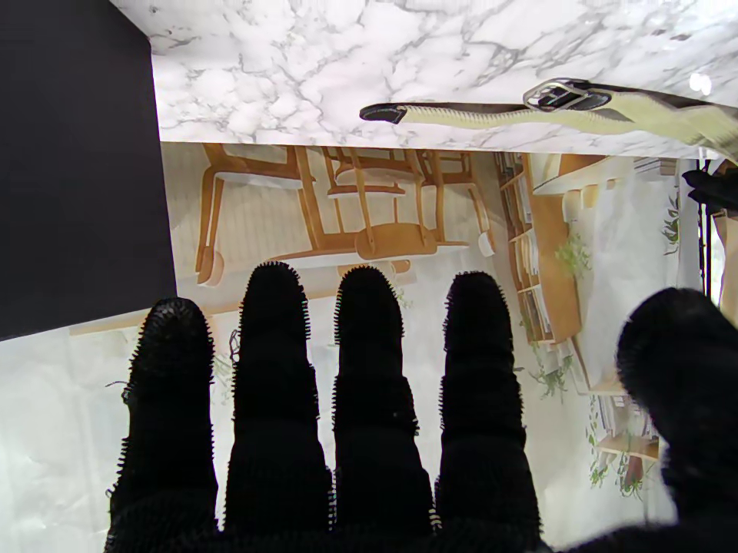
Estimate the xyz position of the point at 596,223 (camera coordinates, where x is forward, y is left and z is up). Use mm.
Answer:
(1131, -613, 142)

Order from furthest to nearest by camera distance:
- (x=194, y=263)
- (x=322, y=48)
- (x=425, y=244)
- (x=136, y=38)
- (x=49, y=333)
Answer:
(x=425, y=244), (x=194, y=263), (x=49, y=333), (x=322, y=48), (x=136, y=38)

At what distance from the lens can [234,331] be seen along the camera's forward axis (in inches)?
21.13

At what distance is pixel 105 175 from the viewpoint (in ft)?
0.601

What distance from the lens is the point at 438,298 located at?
0.750 meters

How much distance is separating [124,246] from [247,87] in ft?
0.553

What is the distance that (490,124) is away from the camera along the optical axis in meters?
0.403

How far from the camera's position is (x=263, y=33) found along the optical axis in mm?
235

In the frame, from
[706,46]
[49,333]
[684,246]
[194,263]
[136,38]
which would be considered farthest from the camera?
[684,246]

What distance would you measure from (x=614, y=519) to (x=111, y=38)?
1.340 m

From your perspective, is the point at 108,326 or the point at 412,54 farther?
the point at 108,326

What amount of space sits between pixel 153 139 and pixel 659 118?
470 millimetres

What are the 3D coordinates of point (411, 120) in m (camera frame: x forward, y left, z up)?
(0.392, -0.040, 0.145)

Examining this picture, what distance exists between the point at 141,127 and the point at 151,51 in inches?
2.40

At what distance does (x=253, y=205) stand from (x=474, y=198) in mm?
464

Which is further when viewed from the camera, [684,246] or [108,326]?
[684,246]

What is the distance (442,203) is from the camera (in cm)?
79.2

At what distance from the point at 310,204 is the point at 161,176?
15.73 inches

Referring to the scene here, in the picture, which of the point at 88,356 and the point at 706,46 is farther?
the point at 88,356

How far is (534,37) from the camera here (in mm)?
268

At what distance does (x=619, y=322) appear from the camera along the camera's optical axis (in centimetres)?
117.3

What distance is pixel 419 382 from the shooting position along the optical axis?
695 mm

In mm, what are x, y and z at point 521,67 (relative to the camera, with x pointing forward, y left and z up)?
(312, -113, 154)
